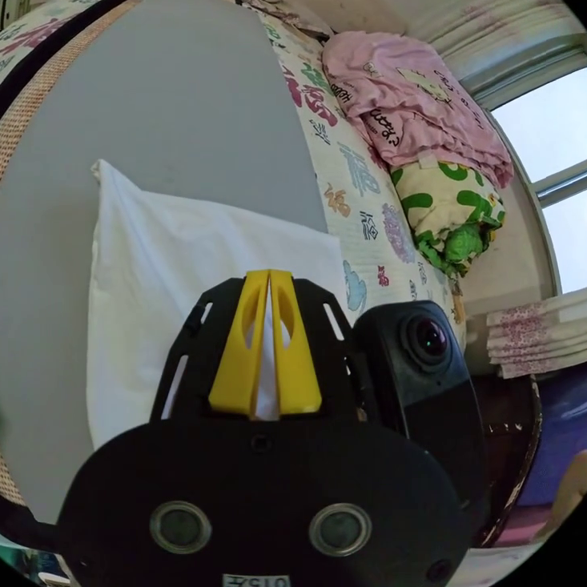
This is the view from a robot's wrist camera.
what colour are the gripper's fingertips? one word Yellow
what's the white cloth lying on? It's lying on a flat grey surface.
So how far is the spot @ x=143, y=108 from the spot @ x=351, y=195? 56.8 cm
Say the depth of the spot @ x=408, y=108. 70.1 cm
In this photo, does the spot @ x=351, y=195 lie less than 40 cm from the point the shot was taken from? No
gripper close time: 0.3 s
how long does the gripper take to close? 0.3 s
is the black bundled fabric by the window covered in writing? The bundled fabric with writing near the window is pink, not black.
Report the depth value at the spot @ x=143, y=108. 24.9 cm
